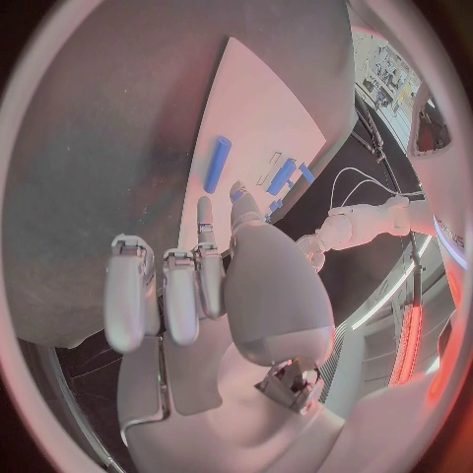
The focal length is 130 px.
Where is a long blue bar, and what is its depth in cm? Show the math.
Pixel: (217, 164)
Endpoints: (209, 193), (225, 137)
Apparent span = sqrt((225 - 209)^2 + (193 - 137)^2) = 58 px
Real span: about 5.1 cm
Depth = focal length * real span / apparent span = 130 * 5.1 / 58 = 11.4 cm
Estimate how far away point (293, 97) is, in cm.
11.7
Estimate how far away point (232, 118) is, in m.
0.103
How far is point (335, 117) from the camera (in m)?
0.225
